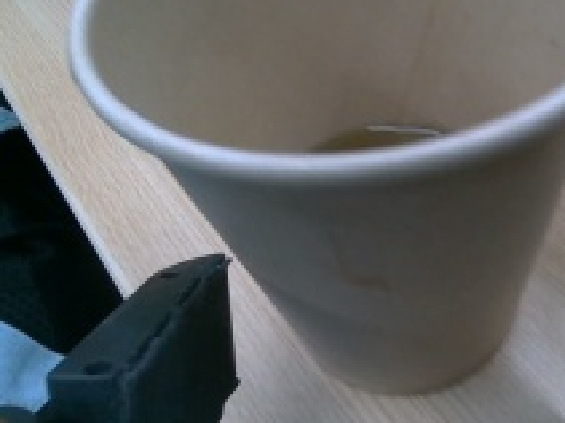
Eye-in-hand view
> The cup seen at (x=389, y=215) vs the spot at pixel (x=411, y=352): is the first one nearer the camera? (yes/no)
Yes.
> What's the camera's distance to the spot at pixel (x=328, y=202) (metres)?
Its depth is about 0.061 metres.
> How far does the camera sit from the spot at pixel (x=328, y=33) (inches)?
I'd say 4.5 inches.
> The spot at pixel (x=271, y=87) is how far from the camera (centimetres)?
About 11.6 centimetres from the camera.
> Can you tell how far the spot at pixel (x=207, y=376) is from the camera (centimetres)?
8.5 centimetres from the camera.
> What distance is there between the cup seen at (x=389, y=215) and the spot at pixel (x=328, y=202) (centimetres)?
It's about 0.7 centimetres.
